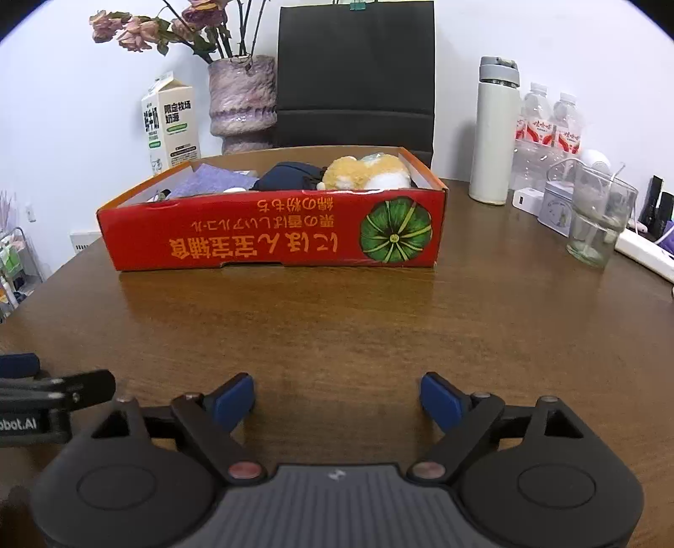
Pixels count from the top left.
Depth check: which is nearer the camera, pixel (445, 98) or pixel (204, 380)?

pixel (204, 380)

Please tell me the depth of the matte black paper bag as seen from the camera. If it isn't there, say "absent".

39.0 cm

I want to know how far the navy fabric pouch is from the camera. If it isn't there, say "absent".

33.8 cm

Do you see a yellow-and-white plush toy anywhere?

yes

